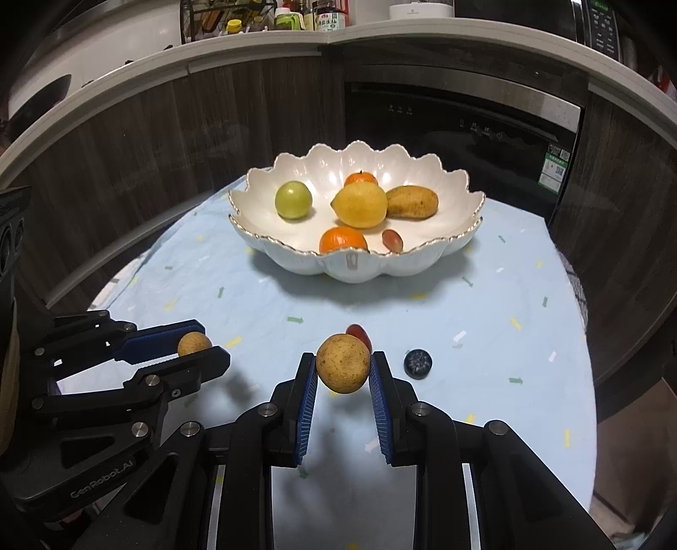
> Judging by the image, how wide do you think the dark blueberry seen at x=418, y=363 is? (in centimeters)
~2.1 centimeters
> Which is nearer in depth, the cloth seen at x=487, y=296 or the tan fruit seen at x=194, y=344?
the tan fruit
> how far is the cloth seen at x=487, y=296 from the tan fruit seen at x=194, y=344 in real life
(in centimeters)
~24.9 centimeters
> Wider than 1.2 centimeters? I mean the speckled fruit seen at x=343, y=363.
yep
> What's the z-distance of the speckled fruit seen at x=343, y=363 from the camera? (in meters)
~0.108 meters
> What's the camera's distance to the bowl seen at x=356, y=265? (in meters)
~0.189 meters
